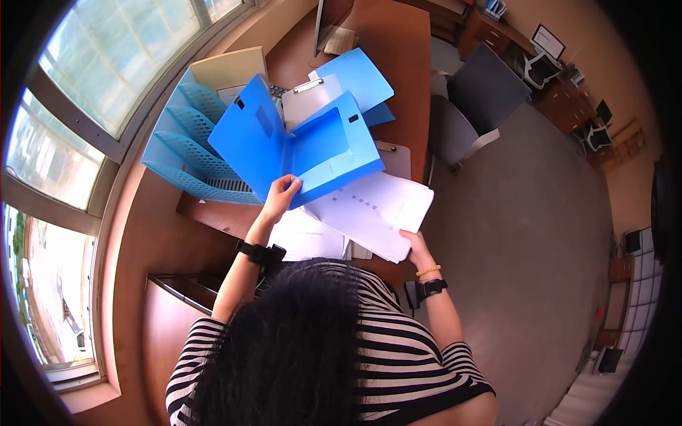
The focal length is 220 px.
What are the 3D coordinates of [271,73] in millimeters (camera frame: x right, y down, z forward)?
(-374, -798, 1037)

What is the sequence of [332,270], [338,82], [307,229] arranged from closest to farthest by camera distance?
[332,270] < [307,229] < [338,82]

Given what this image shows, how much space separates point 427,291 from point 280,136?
594 millimetres

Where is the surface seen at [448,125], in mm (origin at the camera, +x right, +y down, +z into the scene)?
(790, -607, 1306)

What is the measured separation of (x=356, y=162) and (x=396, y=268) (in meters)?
0.379

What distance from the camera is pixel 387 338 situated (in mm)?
197

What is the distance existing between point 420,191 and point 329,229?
275 mm

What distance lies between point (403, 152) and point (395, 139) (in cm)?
5.8

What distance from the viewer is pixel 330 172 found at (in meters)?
0.441

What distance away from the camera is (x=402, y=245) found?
0.509 meters

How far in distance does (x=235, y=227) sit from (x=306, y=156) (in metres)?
0.319

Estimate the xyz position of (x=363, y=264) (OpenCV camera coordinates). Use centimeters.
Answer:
(8.1, 15.5, 62.3)

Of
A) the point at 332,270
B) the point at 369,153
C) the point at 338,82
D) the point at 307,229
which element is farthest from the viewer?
the point at 338,82

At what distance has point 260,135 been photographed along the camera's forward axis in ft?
1.644

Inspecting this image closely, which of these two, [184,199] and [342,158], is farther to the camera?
[184,199]

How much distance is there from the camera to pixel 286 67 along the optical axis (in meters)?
1.123

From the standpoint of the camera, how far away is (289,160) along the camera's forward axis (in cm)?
61.4

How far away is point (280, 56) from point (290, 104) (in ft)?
1.885

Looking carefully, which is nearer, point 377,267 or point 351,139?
point 351,139

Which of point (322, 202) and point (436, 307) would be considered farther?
point (322, 202)

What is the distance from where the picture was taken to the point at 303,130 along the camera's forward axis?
0.669 m

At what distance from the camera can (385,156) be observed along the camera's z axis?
0.688 meters

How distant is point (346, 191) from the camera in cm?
61.1
